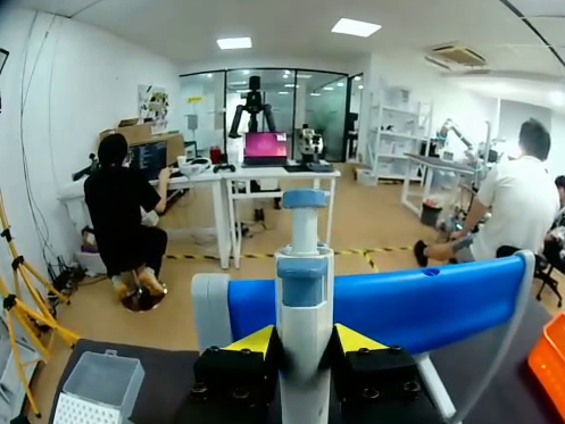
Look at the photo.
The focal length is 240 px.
Is it the pipette @ <302, 276> or the surface at <413, 184> that's closer to the camera? Return JSON.
Answer:
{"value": "pipette @ <302, 276>"}
Does the surface at <272, 59> or the surface at <382, 267> sit farther from the camera? Return JSON.
Answer:
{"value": "surface at <272, 59>"}
From this vantage point, how far off is the surface at <505, 304>, in m? Return JSON.
Answer:
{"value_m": 0.14}
Please give distance of the surface at <382, 267> from the pipette @ <302, 276>. Measure in m. Return JSON.
Answer:
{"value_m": 1.96}
The surface at <161, 322> is how far from the camera, in m? Return JSON.
Answer:
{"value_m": 1.29}
Find the real distance, not the image one, between the surface at <161, 322> and the surface at <505, 304>. Measure in m. Return JSON.
Answer:
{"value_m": 1.63}
how far apart the surface at <272, 59> and the surface at <413, 184>
Measure in m. Return JSON.
Answer:
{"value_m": 4.09}
Give the depth of the surface at <334, 297> relative to the camera. Measure in m. Return JSON.
Answer:
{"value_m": 0.13}
